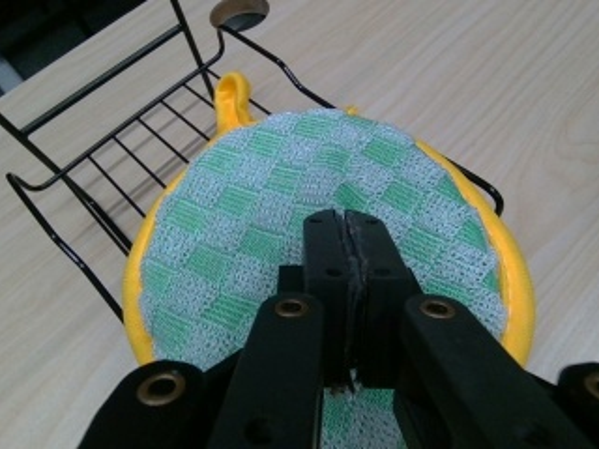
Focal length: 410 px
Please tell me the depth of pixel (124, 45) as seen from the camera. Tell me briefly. 32.7 centimetres.
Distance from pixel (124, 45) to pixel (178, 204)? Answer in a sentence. I'd say 24.1 centimetres.
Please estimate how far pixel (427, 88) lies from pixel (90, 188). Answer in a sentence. They're about 22.8 centimetres apart.
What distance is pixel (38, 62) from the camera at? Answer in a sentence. It's 132.0 centimetres away.
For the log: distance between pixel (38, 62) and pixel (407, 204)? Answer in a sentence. They're about 156.5 centimetres apart.
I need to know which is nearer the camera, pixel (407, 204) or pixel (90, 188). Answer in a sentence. Pixel (407, 204) is nearer the lens.
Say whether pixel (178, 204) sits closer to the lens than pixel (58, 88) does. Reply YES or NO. YES.
